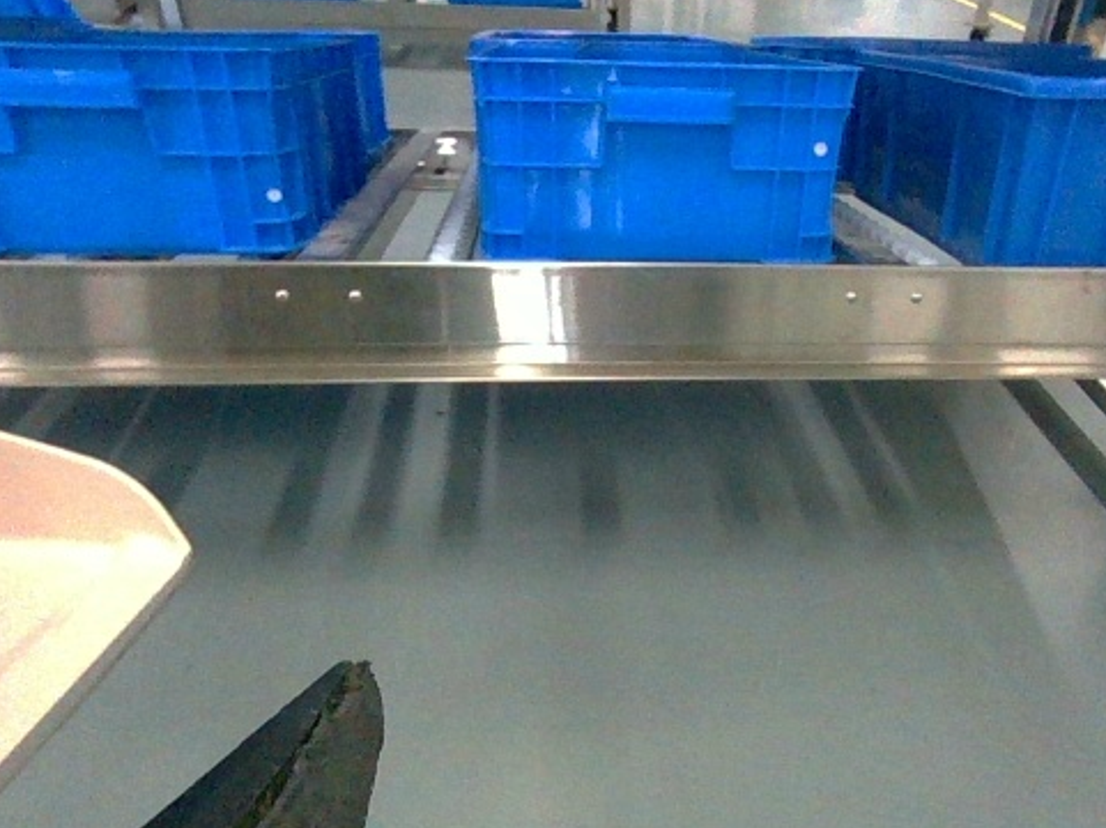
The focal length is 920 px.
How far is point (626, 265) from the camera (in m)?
0.71
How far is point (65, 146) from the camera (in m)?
0.80
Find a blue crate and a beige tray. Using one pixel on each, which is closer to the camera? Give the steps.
Blue crate: at (624, 146), depth ~ 79.4 cm
Beige tray: at (26, 555), depth ~ 29.7 cm
Compare the depths: 29.7 < 79.4
Closer to the camera: beige tray
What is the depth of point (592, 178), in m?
0.80
